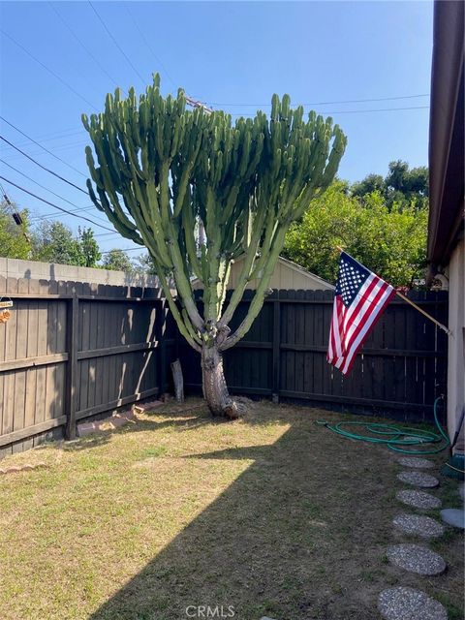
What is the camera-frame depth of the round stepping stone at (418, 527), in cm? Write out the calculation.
Edge pixels: (392, 520), (444, 530)
Actual size across the view ≈ 35.6 cm
Apparent size = sqrt((444 - 392)^2 + (530 - 520)^2) = 53 px
Focal length ≈ 410 px
Depth = focal length * actual size / apparent size = 410 * 35.6 / 53 = 275.4 cm
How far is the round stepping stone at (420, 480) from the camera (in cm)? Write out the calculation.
Edge pixels: (397, 476), (439, 483)
Actual size across the view ≈ 37.1 cm
Apparent size = sqrt((439 - 397)^2 + (483 - 476)^2) = 43 px
Depth = focal length * actual size / apparent size = 410 * 37.1 / 43 = 353.7 cm
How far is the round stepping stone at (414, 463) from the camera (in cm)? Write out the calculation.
Edge pixels: (397, 460), (434, 464)
Actual size across the view ≈ 36.2 cm
Apparent size = sqrt((434 - 397)^2 + (464 - 460)^2) = 37 px
Depth = focal length * actual size / apparent size = 410 * 36.2 / 37 = 401.1 cm
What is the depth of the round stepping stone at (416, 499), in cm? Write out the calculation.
Edge pixels: (397, 494), (440, 505)
Actual size across the view ≈ 35.2 cm
Apparent size = sqrt((440 - 397)^2 + (505 - 494)^2) = 44 px
Depth = focal length * actual size / apparent size = 410 * 35.2 / 44 = 328.0 cm
